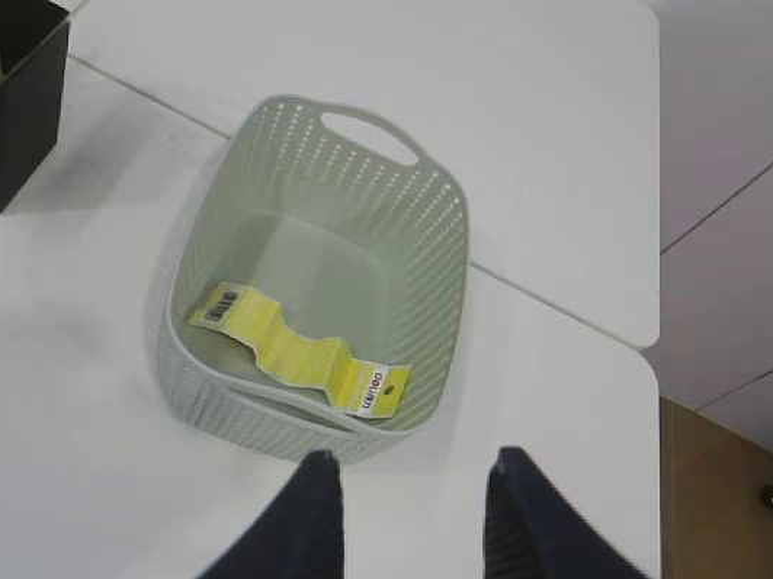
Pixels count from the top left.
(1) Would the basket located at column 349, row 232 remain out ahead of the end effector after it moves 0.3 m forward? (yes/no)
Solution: yes
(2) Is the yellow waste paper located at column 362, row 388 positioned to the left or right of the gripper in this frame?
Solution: left
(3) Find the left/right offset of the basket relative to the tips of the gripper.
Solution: 0.038 m left
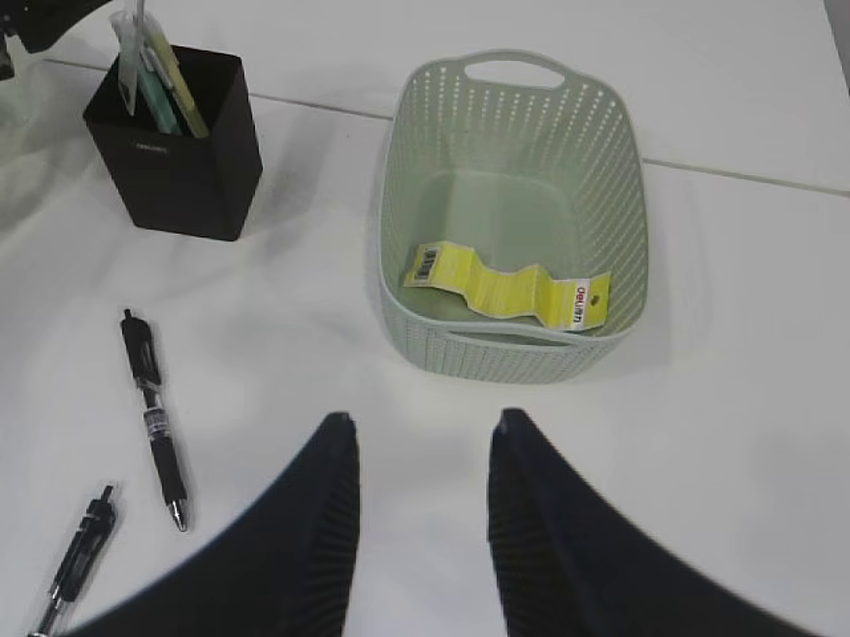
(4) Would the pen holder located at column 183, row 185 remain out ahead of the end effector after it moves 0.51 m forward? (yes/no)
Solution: no
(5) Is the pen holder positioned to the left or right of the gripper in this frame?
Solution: left
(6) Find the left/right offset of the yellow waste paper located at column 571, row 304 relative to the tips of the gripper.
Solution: 0.106 m right
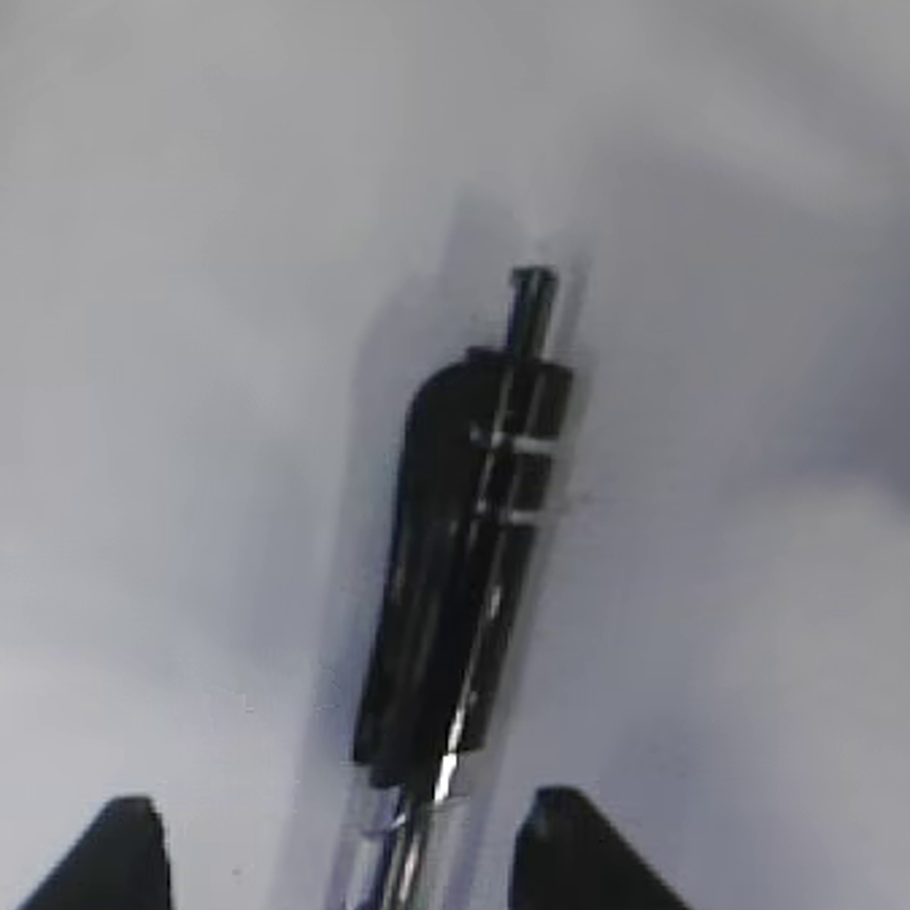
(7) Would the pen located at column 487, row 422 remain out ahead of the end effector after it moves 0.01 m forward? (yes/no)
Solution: yes
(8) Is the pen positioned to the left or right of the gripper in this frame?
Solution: right
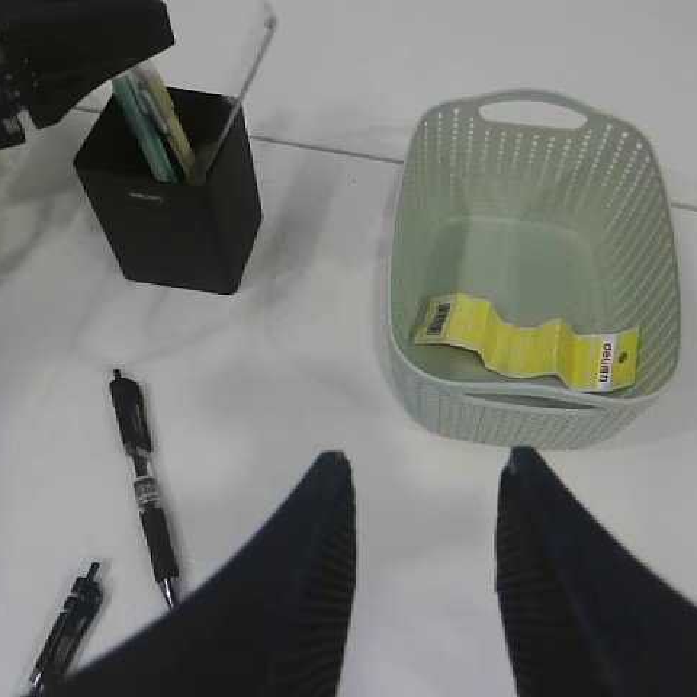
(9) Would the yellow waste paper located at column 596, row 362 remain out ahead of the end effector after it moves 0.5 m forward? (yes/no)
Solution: no
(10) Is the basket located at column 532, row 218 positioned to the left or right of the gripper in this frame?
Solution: right
